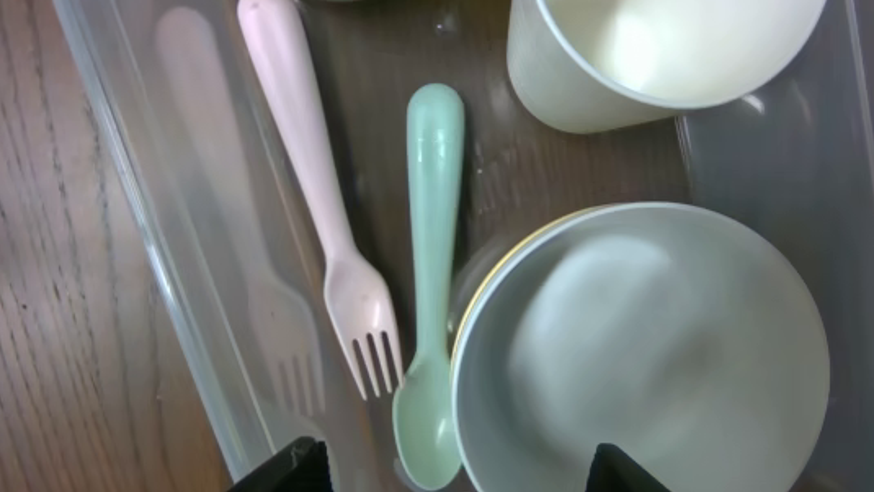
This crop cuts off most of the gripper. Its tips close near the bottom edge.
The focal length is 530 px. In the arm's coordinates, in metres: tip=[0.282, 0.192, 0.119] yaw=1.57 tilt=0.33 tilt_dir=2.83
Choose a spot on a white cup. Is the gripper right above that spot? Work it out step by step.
White cup: at (618, 61)
Going straight down, the gripper lands at: (423, 341)
Error right in the image ~ 0.079 m
Error up in the image ~ 0.112 m
Image right, in the arm's axes = (cos(yaw), sin(yaw)) = (cos(1.57), sin(1.57)) = (0.001, 1.000)
Image up, in the arm's axes = (-sin(yaw), cos(yaw)) = (-1.000, 0.001)
Move = error right * image right + error up * image up = 0.079 * (0.001, 1.000) + 0.112 * (-1.000, 0.001) = (-0.112, 0.079) m
Goal = tip + move = (0.282, 0.192) + (-0.112, 0.079) = (0.170, 0.271) m
Distance to move = sqrt((-0.112)**2 + 0.079**2) = 0.137 m
Lined up (within 0.02 m)? 0.137 >= 0.02, so no
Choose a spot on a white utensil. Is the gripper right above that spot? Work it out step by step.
White utensil: at (356, 298)
Going straight down, the gripper lands at: (423, 341)
Error right in the image ~ -0.027 m
Error up in the image ~ 0.017 m
Image right, in the arm's axes = (cos(yaw), sin(yaw)) = (cos(1.57), sin(1.57)) = (0.001, 1.000)
Image up, in the arm's axes = (-sin(yaw), cos(yaw)) = (-1.000, 0.001)
Move = error right * image right + error up * image up = -0.027 * (0.001, 1.000) + 0.017 * (-1.000, 0.001) = (-0.017, -0.027) m
Goal = tip + move = (0.282, 0.192) + (-0.017, -0.027) = (0.265, 0.165) m
Distance to move = sqrt((-0.017)**2 + (-0.027)**2) = 0.032 m
Lined up (within 0.02 m)? 0.032 >= 0.02, so no
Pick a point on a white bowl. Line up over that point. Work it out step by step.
White bowl: at (691, 299)
Going straight down, the gripper lands at: (423, 341)
Error right in the image ~ 0.091 m
Error up in the image ~ 0.021 m
Image right, in the arm's axes = (cos(yaw), sin(yaw)) = (cos(1.57), sin(1.57)) = (0.001, 1.000)
Image up, in the arm's axes = (-sin(yaw), cos(yaw)) = (-1.000, 0.001)
Move = error right * image right + error up * image up = 0.091 * (0.001, 1.000) + 0.021 * (-1.000, 0.001) = (-0.021, 0.091) m
Goal = tip + move = (0.282, 0.192) + (-0.021, 0.091) = (0.261, 0.283) m
Distance to move = sqrt((-0.021)**2 + 0.091**2) = 0.093 m
Already lined up (within 0.02 m)? 0.093 >= 0.02, so no
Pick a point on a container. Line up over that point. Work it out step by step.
Container: at (819, 159)
Going straight down, the gripper lands at: (423, 341)
Error right in the image ~ 0.171 m
Error up in the image ~ 0.076 m
Image right, in the arm's axes = (cos(yaw), sin(yaw)) = (cos(1.57), sin(1.57)) = (0.001, 1.000)
Image up, in the arm's axes = (-sin(yaw), cos(yaw)) = (-1.000, 0.001)
Move = error right * image right + error up * image up = 0.171 * (0.001, 1.000) + 0.076 * (-1.000, 0.001) = (-0.076, 0.171) m
Goal = tip + move = (0.282, 0.192) + (-0.076, 0.171) = (0.206, 0.363) m
Distance to move = sqrt((-0.076)**2 + 0.171**2) = 0.187 m
Already lined up (within 0.02 m)? 0.187 >= 0.02, so no
